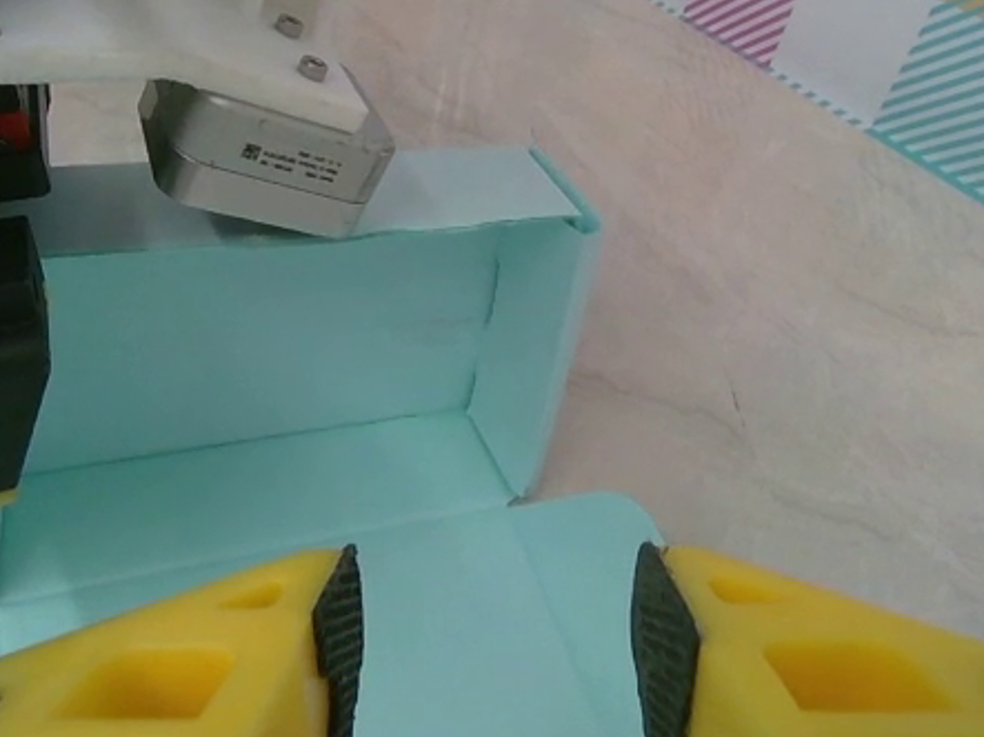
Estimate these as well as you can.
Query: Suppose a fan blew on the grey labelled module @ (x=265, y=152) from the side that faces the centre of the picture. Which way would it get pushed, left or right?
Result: left
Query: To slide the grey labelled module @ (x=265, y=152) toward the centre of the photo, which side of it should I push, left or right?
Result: left
